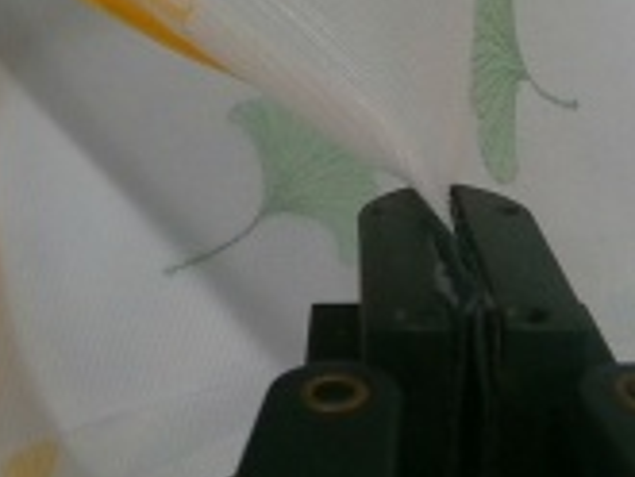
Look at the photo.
the spot at column 536, row 305 camera distance: 80 mm
the spot at column 121, row 159 distance from the spot at column 109, row 28: 42 mm
sensor-to-spot at column 340, row 236 distance: 210 mm
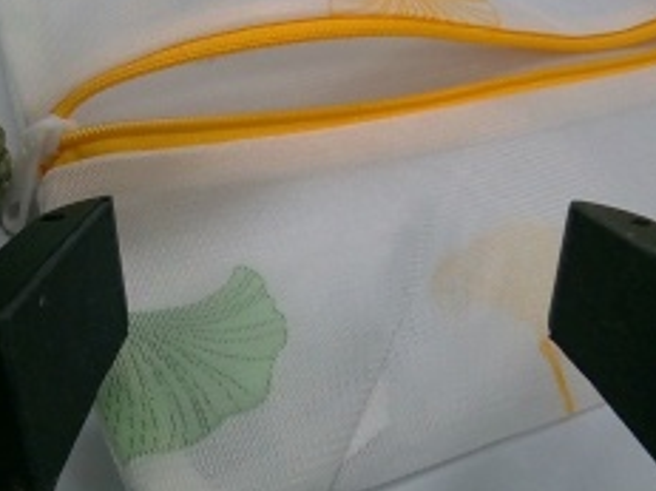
the spot at column 546, row 168 camera distance: 160 mm
the spot at column 381, row 441 distance from the zipper located at column 401, row 26: 112 mm
sensor-to-zipper located at column 401, row 26 distance: 172 mm
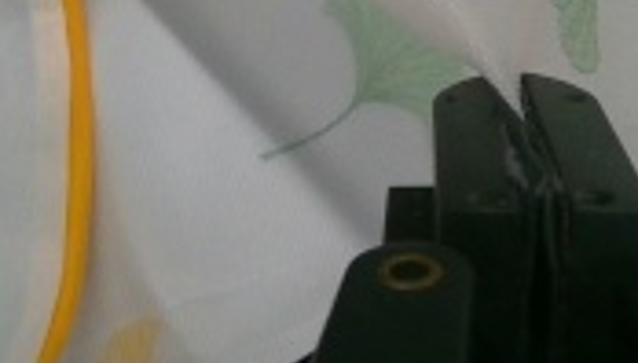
the orange zipper located at column 71, row 78 camera distance: 241 mm
the orange zipper located at column 71, row 78 distance from the spot at column 449, row 133: 169 mm
sensor-to-spot at column 405, row 357 distance: 62 mm
